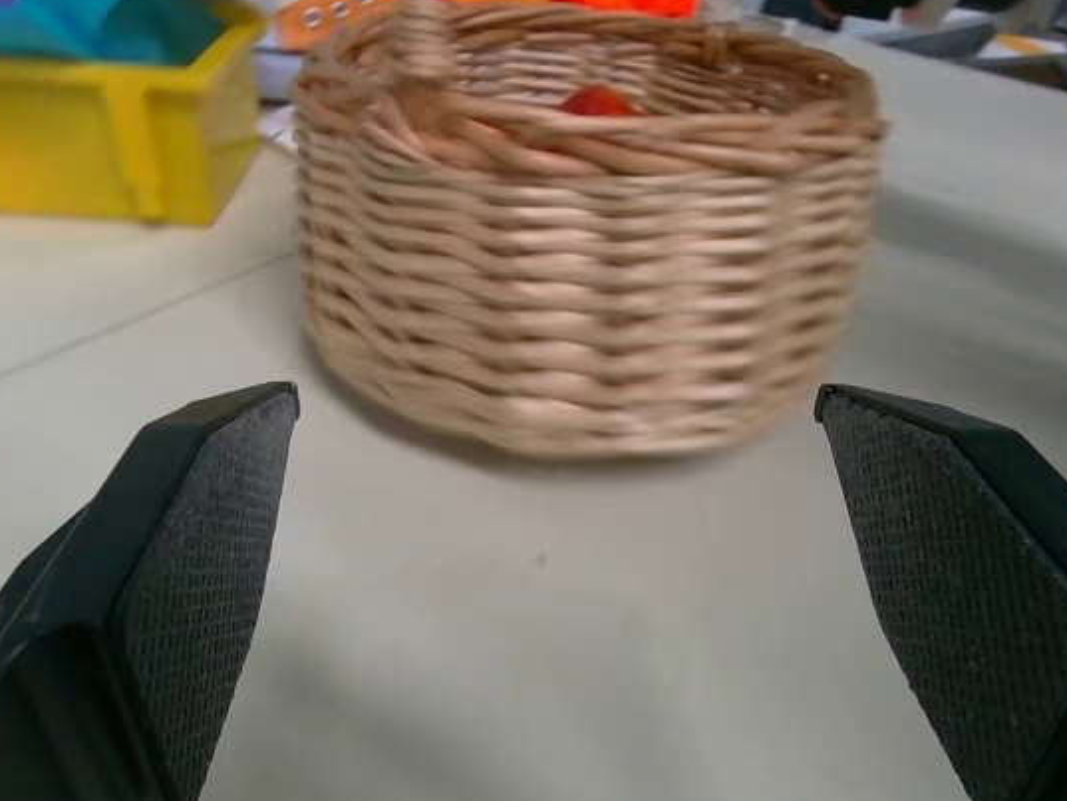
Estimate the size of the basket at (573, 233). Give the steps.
Physical size ≈ 17.2 cm
Endpoints: (301, 200), (857, 268)
Apparent size = sqrt((857 - 301)^2 + (268 - 200)^2) = 560 px
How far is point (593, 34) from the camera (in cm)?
34.2
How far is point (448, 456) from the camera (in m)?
0.26
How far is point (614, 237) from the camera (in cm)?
20.1
